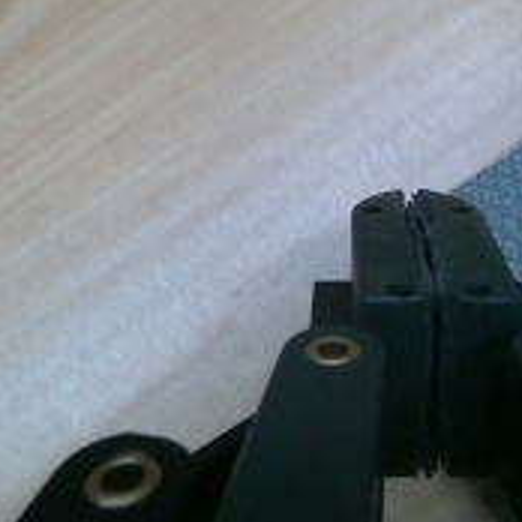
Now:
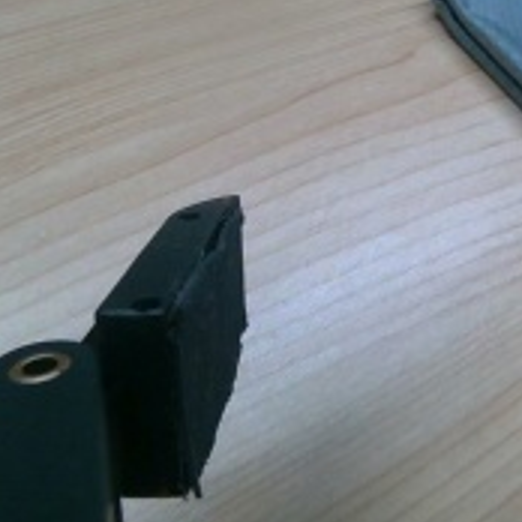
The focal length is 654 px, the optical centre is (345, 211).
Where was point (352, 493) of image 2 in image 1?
out of view
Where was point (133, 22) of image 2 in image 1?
out of view
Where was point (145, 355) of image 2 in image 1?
on the gripper
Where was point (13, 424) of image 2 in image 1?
on the gripper
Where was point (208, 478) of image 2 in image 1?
out of view
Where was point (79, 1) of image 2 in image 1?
out of view
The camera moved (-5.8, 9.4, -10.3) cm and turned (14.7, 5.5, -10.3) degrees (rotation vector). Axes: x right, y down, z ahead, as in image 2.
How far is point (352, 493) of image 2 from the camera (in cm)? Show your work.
In image 1: out of view, so can't triangulate
Depth by eye ≈ 12.5 cm
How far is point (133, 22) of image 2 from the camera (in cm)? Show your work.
In image 1: out of view, so can't triangulate
Depth by eye ≈ 19.9 cm
